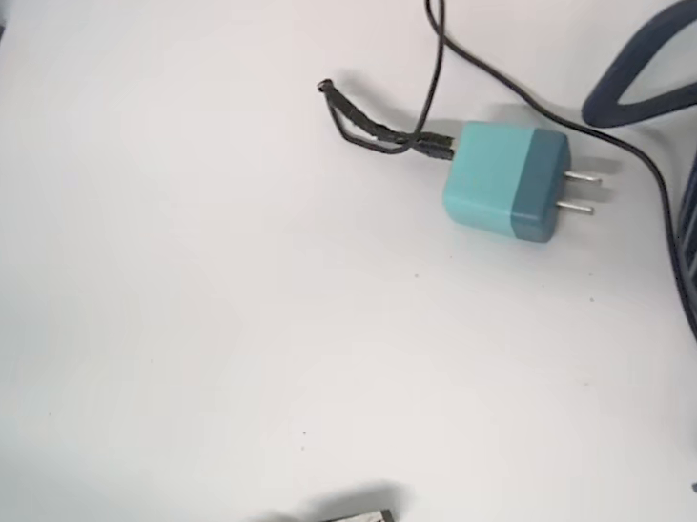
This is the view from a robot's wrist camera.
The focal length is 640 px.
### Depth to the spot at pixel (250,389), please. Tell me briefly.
Roughly 31.1 centimeters from the viewpoint.

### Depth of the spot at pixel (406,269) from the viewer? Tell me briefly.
I'd say 29.9 centimeters.

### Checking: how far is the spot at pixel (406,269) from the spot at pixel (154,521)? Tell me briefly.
16.3 centimeters

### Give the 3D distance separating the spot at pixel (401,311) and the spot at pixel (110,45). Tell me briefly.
~26.4 centimeters

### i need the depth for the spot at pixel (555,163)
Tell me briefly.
Approximately 26.3 centimeters.

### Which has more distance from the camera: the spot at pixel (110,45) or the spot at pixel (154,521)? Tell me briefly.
The spot at pixel (110,45) is the more distant one.

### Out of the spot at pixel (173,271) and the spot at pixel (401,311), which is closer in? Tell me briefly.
The spot at pixel (401,311), by the look of it.

